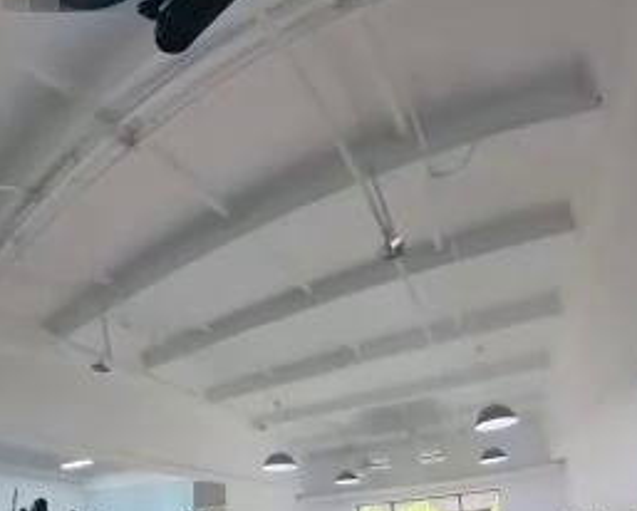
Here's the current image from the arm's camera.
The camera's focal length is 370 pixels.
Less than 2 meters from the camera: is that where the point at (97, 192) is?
no

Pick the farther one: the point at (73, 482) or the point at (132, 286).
the point at (73, 482)

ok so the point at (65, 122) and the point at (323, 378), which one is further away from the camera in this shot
the point at (323, 378)

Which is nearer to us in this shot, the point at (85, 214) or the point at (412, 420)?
the point at (85, 214)

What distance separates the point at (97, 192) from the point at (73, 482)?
4.79 meters

